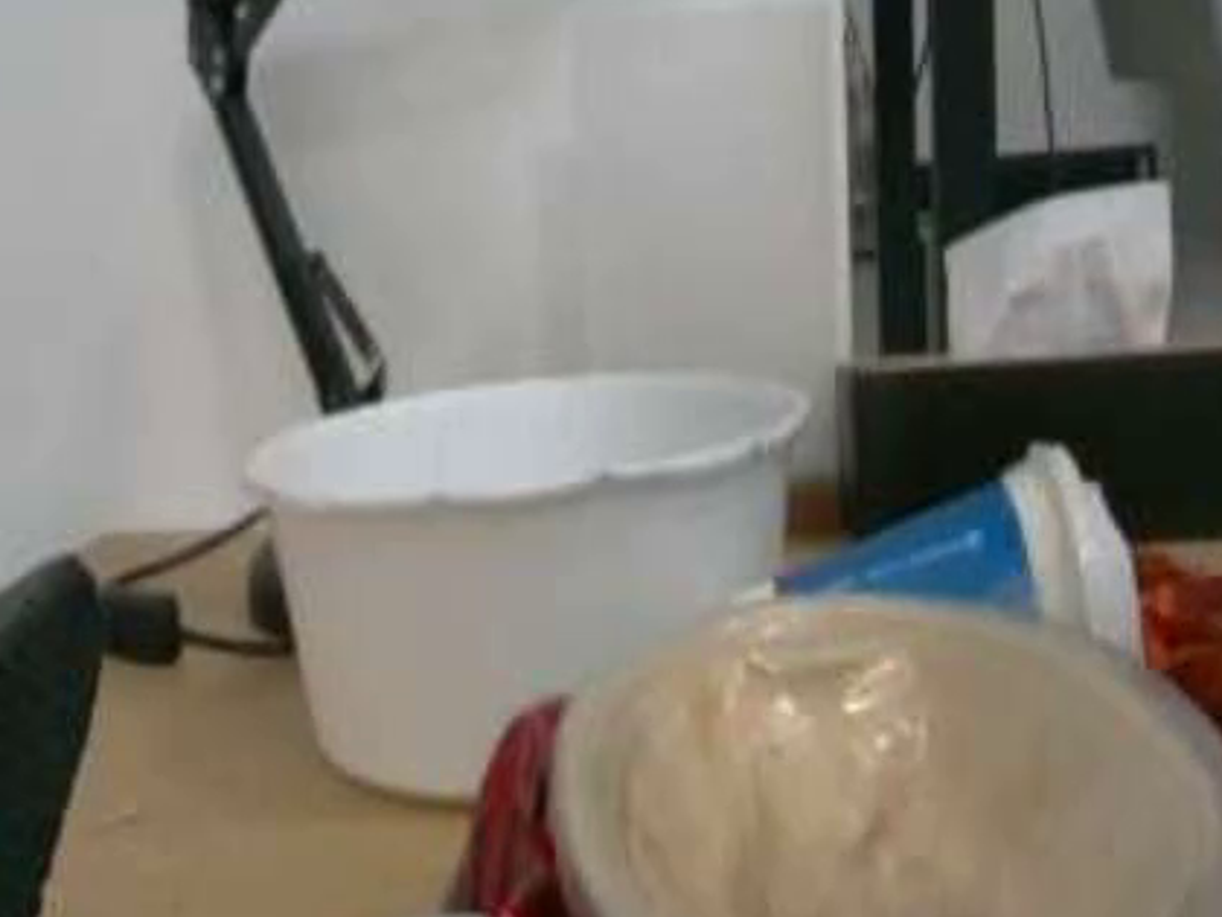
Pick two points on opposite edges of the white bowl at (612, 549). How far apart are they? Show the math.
Real span ≈ 17.7 cm
Opposite edges: (299, 634), (784, 503)
Span in pixels = √((784 − 299)² + (634 − 503)²) = 502 px
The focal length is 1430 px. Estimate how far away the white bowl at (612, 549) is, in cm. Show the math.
Distance = focal length × real span ÷ span in pixels = 1430 × 17.7 ÷ 502 = 50.4 cm
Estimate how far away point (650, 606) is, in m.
0.477
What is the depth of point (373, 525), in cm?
47.6
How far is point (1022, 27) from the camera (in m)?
2.622
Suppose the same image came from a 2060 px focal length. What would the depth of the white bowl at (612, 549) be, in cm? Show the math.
Distance = focal length × real span ÷ span in pixels = 2060 × 17.7 ÷ 502 = 72.6 cm
